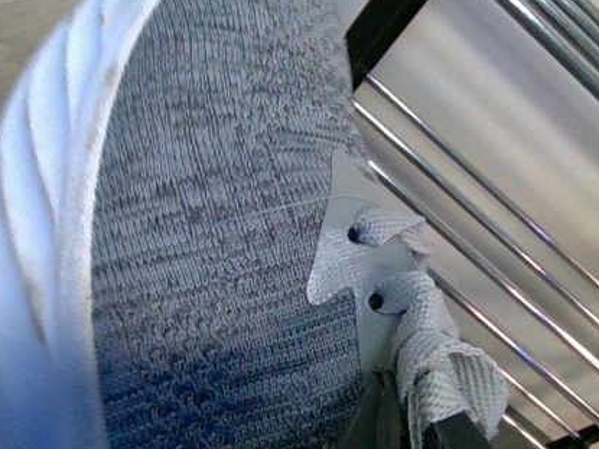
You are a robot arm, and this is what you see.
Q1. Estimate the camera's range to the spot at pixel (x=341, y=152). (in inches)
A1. 4.9 in

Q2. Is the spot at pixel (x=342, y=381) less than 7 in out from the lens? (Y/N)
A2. Y

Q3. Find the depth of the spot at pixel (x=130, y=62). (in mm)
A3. 110 mm

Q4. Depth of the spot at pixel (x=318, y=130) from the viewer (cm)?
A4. 12.5 cm

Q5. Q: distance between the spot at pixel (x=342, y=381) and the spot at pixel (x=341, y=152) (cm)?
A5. 5.0 cm

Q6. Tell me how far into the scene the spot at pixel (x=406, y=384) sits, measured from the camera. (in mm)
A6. 85 mm

